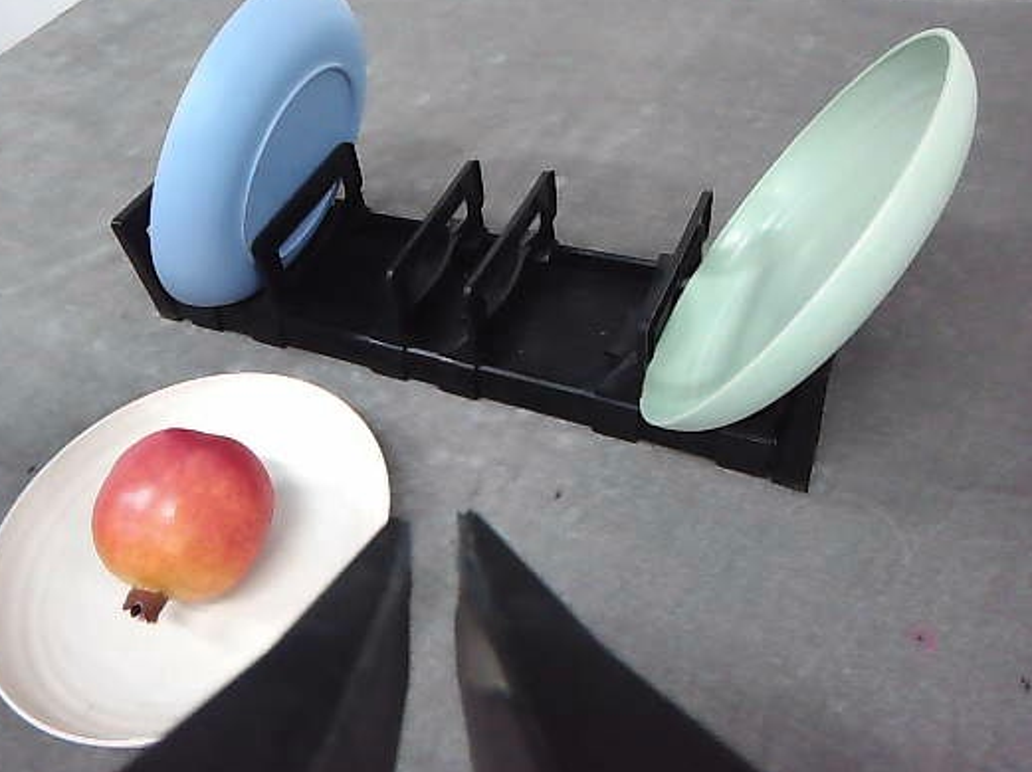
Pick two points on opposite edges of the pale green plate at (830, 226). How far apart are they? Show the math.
True size ~ 17.6 cm
Edges: (672, 429), (965, 55)
Size in the image = sqrt((965 - 672)**2 + (429 - 55)**2) = 475 px
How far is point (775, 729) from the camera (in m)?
0.344
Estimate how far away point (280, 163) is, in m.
0.491
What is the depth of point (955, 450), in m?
0.413
